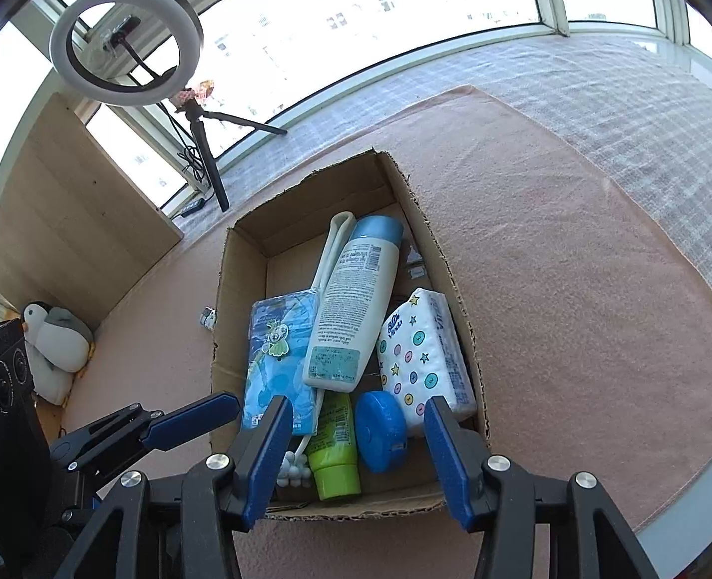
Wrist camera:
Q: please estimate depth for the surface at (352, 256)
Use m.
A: roughly 0.225 m
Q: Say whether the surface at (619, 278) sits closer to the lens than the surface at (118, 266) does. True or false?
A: true
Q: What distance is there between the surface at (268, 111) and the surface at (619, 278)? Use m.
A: roughly 0.630 m
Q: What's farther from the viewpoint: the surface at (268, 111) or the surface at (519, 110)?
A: the surface at (268, 111)
